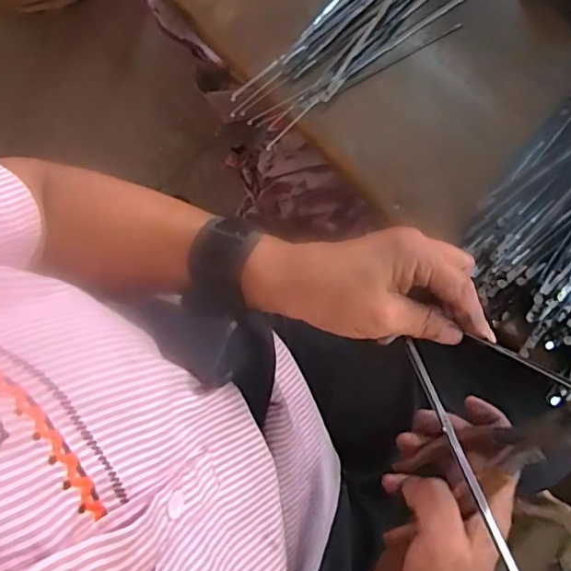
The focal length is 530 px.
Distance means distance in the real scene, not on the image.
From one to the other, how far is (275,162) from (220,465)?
0.75m

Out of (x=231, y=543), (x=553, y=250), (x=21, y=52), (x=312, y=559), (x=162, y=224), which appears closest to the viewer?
(x=231, y=543)

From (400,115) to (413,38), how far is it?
7.8 centimetres

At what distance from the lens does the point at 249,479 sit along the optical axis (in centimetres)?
33.5

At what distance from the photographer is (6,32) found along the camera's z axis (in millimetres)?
1175

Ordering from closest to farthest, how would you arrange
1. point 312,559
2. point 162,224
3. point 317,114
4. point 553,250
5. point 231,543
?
point 231,543 → point 162,224 → point 553,250 → point 312,559 → point 317,114

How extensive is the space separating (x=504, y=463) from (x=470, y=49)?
0.35m

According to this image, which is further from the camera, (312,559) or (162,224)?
(312,559)

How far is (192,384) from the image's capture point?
315 mm

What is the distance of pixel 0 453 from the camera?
0.22 metres

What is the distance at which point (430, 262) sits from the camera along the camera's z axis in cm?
29.3

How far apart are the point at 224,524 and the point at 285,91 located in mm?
349

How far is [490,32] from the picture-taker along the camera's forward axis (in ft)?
1.46

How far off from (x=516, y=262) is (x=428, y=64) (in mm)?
206

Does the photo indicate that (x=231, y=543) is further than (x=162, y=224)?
No

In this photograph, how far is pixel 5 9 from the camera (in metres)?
1.19

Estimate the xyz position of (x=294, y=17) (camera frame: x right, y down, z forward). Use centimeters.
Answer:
(0.8, -25.8, 47.9)

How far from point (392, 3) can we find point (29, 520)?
46.2 cm

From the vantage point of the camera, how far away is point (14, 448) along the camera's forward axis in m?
0.22

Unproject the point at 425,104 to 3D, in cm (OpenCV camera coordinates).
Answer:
(13.1, -16.9, 45.9)

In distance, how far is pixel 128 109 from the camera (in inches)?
46.75

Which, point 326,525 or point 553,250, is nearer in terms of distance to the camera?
point 553,250

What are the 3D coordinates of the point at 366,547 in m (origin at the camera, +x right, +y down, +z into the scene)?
(0.076, 0.221, 0.499)
